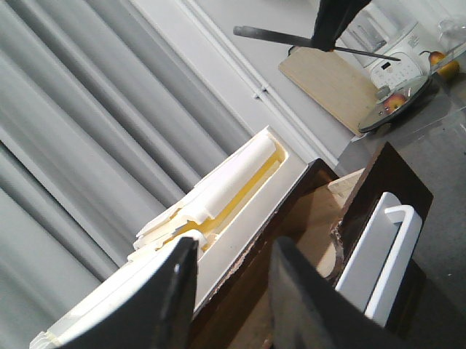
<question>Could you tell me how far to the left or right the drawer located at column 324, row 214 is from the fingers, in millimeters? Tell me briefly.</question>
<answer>From here, 122 mm to the right.</answer>
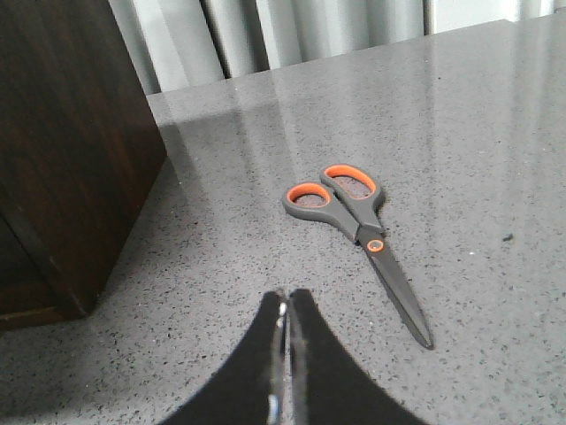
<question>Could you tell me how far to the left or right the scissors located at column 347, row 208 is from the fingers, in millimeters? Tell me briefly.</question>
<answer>From here, 51 mm to the right.</answer>
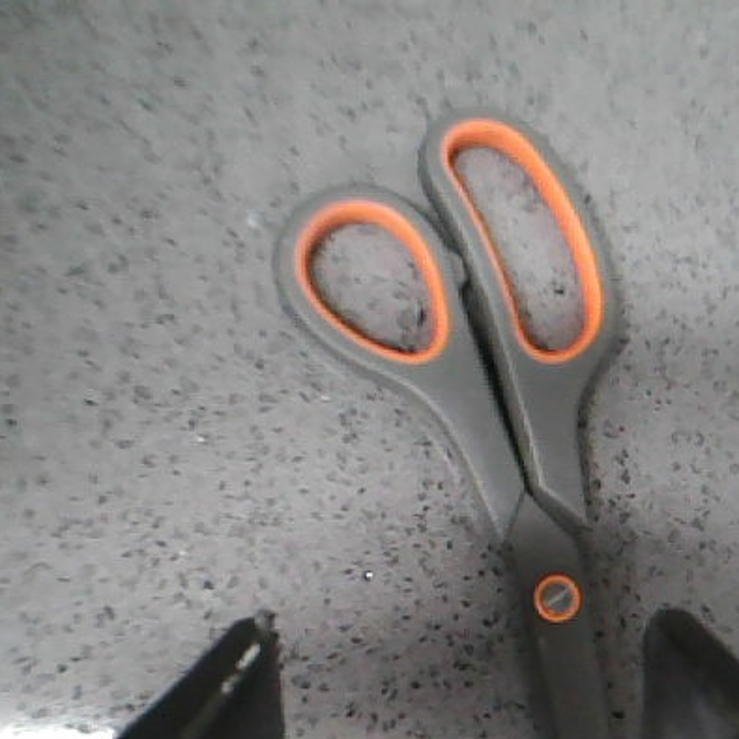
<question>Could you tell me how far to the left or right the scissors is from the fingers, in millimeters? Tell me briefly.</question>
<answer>From here, 14 mm to the right.</answer>
